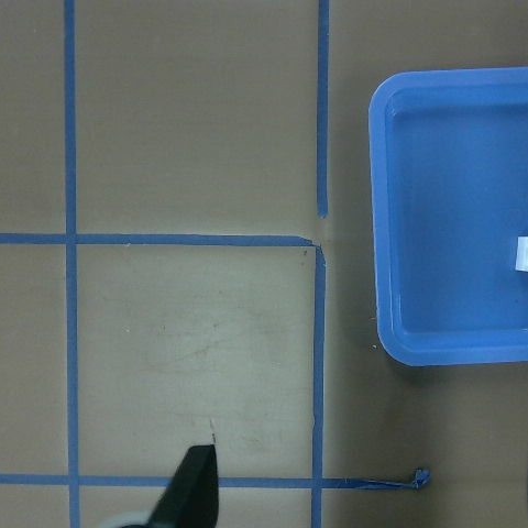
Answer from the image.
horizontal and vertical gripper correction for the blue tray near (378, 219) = Right by 2.4 centimeters, up by 6.5 centimeters.
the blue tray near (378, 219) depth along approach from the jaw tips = 31.3 centimeters.
